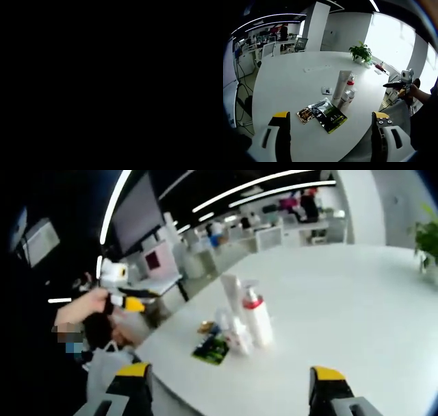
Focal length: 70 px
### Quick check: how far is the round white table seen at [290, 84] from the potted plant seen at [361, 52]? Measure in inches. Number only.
39.4

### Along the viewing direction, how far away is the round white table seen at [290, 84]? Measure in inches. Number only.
15.5

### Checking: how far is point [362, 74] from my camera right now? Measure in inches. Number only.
29.1

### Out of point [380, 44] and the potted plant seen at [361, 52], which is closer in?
potted plant seen at [361, 52]

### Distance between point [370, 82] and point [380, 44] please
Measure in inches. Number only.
81.8

